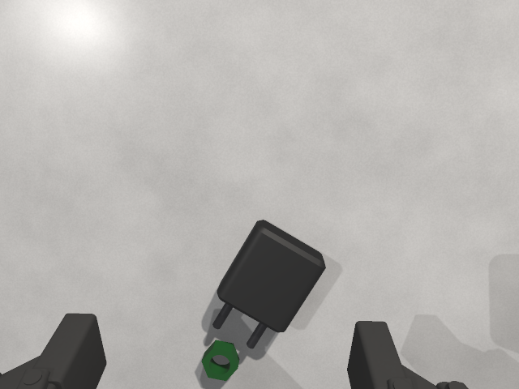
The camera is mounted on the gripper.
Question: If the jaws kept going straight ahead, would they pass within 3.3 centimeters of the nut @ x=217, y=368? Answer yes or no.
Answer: no

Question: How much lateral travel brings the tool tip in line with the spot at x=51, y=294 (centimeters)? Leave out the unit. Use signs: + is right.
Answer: -9.7

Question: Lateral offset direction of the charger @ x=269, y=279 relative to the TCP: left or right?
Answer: right

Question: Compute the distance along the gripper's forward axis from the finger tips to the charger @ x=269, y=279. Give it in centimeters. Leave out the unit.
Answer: 4.1

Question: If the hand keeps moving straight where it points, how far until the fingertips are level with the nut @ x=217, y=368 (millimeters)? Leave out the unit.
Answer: 40

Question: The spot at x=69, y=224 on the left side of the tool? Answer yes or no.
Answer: yes

